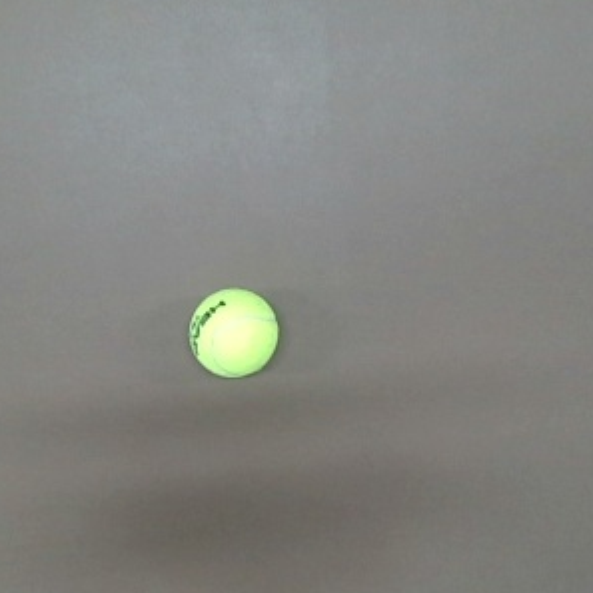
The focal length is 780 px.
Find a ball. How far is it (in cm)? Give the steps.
Pixel: (234, 328)
Opposite edges: (190, 332), (278, 332)
Apparent size = 278 - 190 = 88 px
Real size: about 6.4 cm
Depth = focal length * real size / apparent size = 780 * 6.4 / 88 = 56.7 cm
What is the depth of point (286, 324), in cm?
60.0
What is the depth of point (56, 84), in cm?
56.6
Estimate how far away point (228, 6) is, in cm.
55.5
